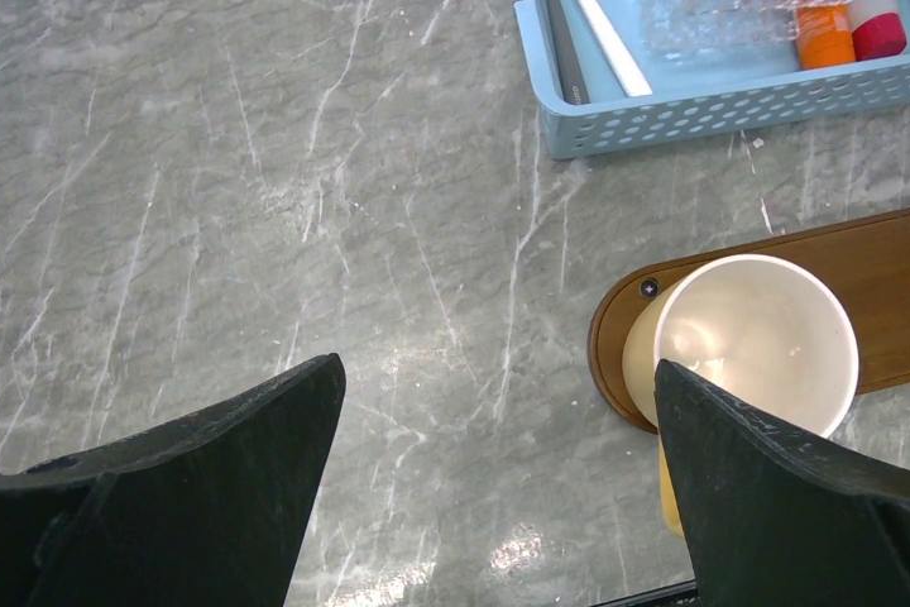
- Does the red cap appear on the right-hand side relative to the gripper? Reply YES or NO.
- YES.
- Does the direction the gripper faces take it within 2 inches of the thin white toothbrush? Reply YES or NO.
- NO.
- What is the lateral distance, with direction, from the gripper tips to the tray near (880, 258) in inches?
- Probably 8.7 inches right.
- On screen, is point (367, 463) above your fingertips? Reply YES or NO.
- NO.
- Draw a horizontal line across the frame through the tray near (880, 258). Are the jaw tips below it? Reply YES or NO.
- YES.
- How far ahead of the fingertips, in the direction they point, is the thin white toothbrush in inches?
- Approx. 10.1 inches.
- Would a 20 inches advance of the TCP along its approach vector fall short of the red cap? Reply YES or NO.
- NO.
